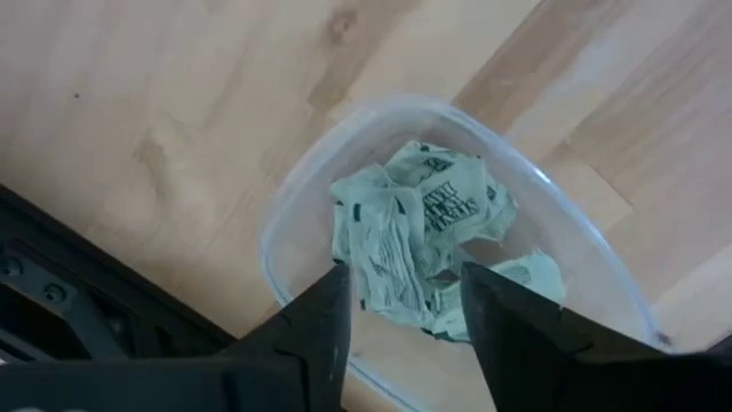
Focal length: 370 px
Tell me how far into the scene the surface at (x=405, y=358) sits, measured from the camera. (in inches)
Around 7.7 in.

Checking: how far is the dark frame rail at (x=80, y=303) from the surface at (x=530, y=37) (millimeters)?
Around 221 mm.

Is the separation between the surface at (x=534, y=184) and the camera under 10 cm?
No.

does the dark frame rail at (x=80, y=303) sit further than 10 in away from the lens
No.

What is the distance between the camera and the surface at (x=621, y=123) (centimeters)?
Around 14.7 cm.

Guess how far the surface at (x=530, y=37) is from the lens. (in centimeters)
Around 13.9 cm.

